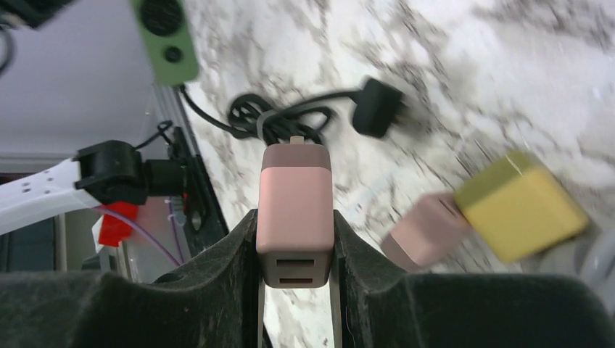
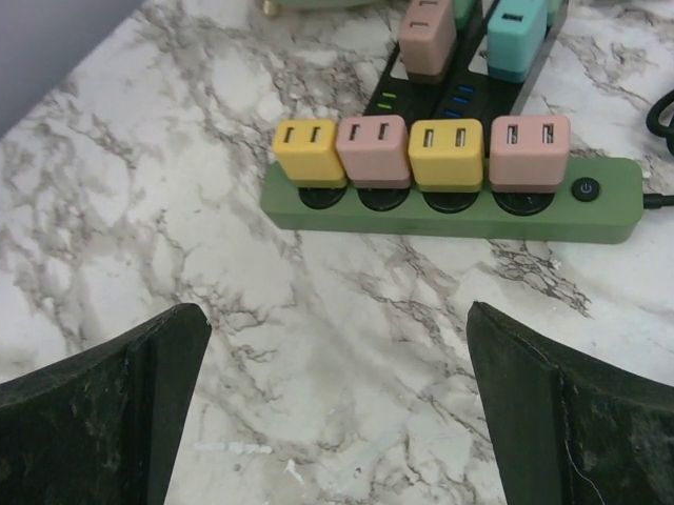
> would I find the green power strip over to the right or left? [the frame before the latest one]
Left
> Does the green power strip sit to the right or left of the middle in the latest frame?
Right
